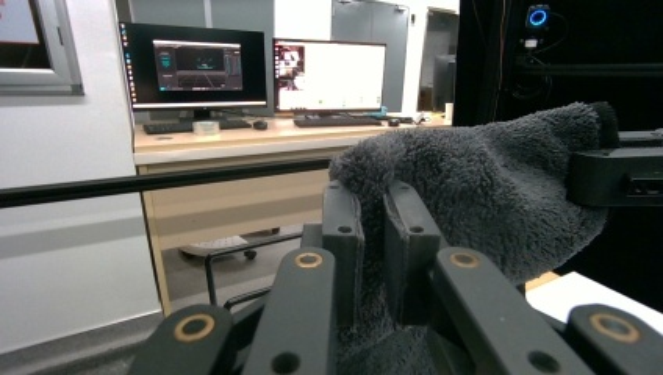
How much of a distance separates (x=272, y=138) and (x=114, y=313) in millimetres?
896

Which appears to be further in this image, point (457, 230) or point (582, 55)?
point (582, 55)

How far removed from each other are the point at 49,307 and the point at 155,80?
95.8cm

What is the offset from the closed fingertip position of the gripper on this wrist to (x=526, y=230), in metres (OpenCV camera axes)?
(0.067, 0.009, 0.020)

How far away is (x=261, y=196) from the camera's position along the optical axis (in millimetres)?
1467

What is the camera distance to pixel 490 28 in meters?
1.374

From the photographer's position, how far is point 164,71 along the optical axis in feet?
4.875

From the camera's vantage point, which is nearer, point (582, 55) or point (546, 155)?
point (546, 155)

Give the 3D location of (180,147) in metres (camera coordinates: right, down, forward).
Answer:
(-0.541, -0.143, 1.209)

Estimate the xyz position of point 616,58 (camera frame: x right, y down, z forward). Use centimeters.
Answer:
(100.2, -45.5, 118.4)

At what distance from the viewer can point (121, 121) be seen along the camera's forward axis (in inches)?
43.20

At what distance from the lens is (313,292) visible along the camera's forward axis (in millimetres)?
60

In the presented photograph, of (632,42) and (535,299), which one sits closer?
(535,299)

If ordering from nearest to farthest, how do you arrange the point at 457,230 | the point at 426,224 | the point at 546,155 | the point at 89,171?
the point at 426,224 < the point at 457,230 < the point at 546,155 < the point at 89,171

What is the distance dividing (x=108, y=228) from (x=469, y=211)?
4.404 feet

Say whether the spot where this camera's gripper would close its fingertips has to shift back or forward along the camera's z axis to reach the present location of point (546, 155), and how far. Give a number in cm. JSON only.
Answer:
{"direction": "forward", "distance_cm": 3.5}

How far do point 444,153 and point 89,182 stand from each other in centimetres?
99.1

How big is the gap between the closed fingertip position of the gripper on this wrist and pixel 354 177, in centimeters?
1.7

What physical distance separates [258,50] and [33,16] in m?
0.889

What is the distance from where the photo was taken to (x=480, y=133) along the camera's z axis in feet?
0.460

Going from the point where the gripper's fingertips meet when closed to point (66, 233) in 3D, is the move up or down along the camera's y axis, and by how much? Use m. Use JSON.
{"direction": "down", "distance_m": 0.145}

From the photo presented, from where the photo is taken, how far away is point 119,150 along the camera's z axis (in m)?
1.116

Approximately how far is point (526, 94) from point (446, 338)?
5.477 feet

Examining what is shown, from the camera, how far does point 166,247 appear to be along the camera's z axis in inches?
52.19

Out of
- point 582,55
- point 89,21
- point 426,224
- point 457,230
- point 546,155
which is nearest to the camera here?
point 426,224

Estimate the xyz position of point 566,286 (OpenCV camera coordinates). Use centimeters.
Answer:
(44.4, 18.7, 63.7)

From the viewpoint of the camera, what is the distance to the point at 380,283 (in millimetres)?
100
